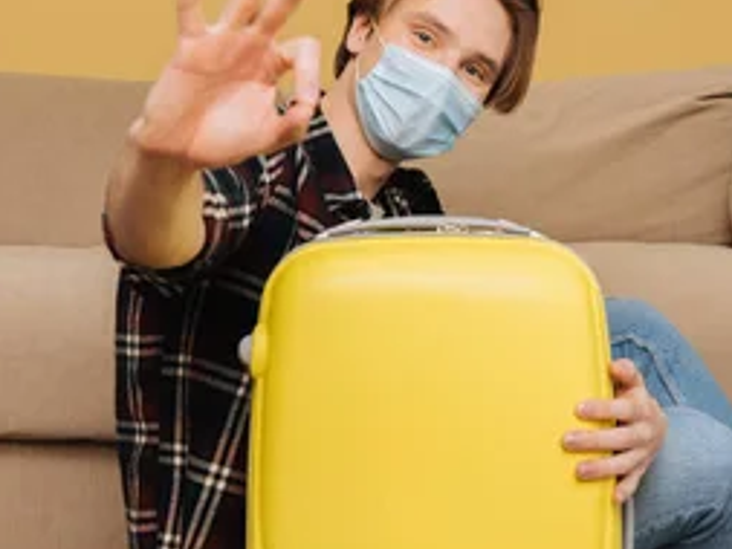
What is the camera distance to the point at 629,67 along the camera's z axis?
271 cm

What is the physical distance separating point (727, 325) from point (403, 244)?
813 mm

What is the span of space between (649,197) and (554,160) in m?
0.17

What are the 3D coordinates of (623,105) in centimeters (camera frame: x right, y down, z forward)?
(44, -29, 228)

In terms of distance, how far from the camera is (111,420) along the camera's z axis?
1722 millimetres

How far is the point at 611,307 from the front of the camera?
145cm

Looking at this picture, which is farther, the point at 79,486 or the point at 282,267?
the point at 79,486

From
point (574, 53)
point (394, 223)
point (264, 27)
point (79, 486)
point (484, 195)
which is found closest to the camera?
point (264, 27)

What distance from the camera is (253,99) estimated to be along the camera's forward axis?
3.12 feet

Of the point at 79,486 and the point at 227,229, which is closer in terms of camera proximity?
the point at 227,229

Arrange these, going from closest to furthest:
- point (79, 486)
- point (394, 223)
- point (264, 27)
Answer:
1. point (264, 27)
2. point (394, 223)
3. point (79, 486)

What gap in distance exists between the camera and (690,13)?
2685 mm

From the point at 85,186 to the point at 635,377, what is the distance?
1.41m

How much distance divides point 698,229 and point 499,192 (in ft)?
1.09

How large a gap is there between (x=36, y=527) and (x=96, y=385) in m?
0.22

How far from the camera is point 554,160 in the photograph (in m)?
2.23

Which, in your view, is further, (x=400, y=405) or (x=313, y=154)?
(x=313, y=154)

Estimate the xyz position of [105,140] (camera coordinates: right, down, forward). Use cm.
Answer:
(-45, -24, 230)

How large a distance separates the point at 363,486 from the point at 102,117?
1433mm

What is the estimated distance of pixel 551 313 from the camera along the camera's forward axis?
105 cm

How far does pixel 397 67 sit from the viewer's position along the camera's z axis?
126 cm

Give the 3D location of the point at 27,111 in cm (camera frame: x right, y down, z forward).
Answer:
(-60, -29, 232)

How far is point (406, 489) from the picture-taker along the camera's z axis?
104 cm
